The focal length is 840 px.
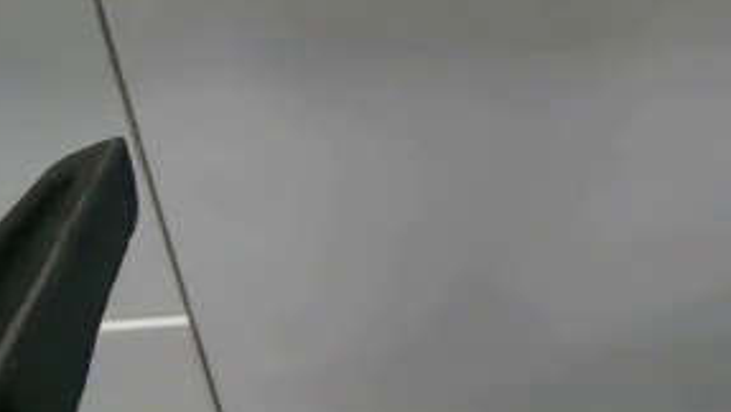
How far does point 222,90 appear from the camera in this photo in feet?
1.06

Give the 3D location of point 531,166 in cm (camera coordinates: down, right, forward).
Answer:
(-1.8, 7.5, 37.4)

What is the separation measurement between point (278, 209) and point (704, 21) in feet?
0.65

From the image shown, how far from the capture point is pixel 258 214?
385mm

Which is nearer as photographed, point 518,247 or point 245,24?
point 245,24

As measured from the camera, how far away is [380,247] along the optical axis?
0.42 meters

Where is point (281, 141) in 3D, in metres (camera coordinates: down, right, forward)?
(-0.027, -0.035, 0.347)

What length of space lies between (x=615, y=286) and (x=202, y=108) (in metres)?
0.26

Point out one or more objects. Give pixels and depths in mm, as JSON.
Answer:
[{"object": "shut white cabinet doors", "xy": [462, 265], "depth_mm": 435}]

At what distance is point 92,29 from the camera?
0.30 metres

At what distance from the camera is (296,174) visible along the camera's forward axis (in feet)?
1.20

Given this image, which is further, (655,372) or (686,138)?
(655,372)

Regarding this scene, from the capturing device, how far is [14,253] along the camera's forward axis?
0.326 feet

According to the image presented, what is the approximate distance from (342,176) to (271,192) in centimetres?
3.3

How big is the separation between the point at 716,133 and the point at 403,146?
0.14 m

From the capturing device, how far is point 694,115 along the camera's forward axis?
14.04 inches

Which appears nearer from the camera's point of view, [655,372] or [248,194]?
[248,194]

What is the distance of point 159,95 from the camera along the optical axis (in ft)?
1.06
